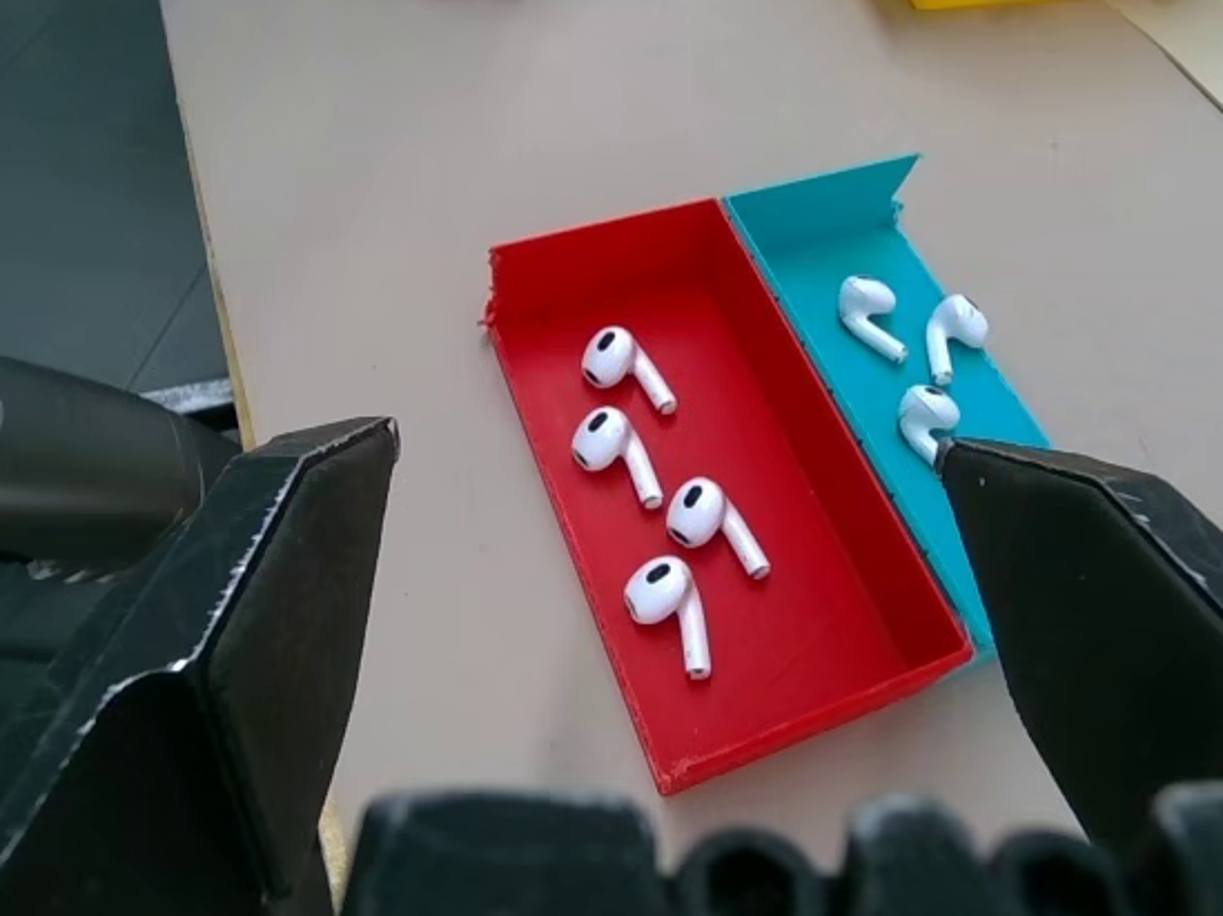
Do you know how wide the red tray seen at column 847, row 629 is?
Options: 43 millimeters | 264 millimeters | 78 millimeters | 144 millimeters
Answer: 78 millimeters
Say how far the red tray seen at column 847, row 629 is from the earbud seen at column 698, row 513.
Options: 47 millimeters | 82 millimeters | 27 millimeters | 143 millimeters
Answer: 47 millimeters
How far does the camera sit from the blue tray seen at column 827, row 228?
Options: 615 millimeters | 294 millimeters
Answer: 294 millimeters
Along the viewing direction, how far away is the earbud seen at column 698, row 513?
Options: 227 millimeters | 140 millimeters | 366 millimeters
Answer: 227 millimeters
